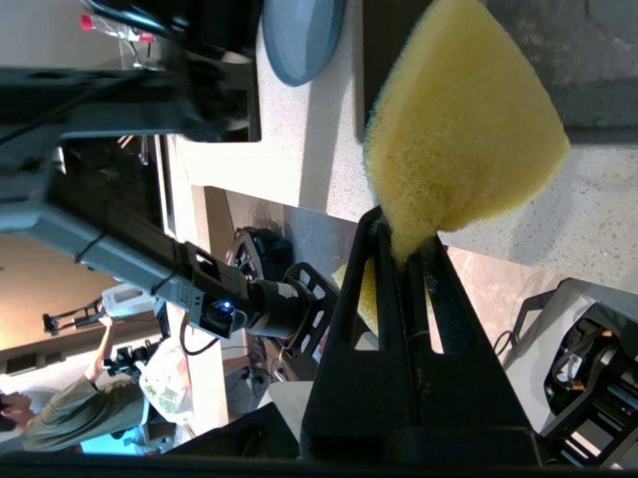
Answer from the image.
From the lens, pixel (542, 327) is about 1.018m away.
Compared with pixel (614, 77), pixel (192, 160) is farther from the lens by 0.718m.
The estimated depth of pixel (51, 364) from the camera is 3.216m.
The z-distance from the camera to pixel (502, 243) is 0.363m.
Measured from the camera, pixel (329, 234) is 2.316m away.
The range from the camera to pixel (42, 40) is 1.523m.
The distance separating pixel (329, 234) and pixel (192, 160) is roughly 1.232m.
